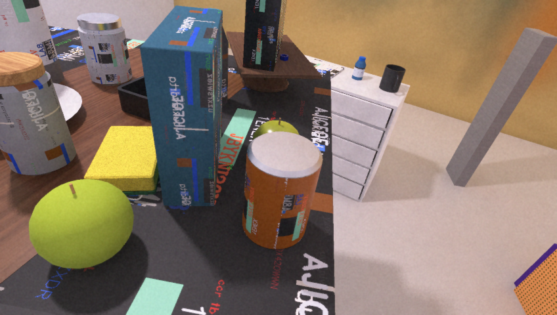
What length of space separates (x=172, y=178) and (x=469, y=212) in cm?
166.3

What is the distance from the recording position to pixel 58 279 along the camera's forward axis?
0.915 ft

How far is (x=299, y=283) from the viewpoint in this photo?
0.303 meters

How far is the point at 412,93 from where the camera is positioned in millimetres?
2534

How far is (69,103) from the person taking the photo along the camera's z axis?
49.9cm

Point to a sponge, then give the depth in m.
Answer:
(127, 161), 0.375 m

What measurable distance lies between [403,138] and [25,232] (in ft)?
6.971

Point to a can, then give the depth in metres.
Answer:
(279, 188), 0.275 metres

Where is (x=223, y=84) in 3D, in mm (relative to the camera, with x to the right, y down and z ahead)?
(-101, -134, 561)

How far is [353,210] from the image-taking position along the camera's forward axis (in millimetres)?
1476

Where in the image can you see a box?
[186,102]

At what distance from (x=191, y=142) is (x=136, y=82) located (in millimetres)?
300

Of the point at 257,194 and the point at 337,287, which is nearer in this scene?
the point at 257,194

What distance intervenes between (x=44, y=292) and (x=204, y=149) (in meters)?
0.188

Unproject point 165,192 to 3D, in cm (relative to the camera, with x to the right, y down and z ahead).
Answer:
(-13.0, 4.1, 35.1)

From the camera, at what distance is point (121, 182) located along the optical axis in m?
0.357

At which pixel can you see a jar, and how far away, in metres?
[105,48], 0.549 metres

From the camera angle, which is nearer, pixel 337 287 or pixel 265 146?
pixel 265 146

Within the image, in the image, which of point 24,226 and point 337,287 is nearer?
point 24,226

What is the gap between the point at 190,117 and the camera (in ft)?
0.973

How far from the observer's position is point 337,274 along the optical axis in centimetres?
118.1
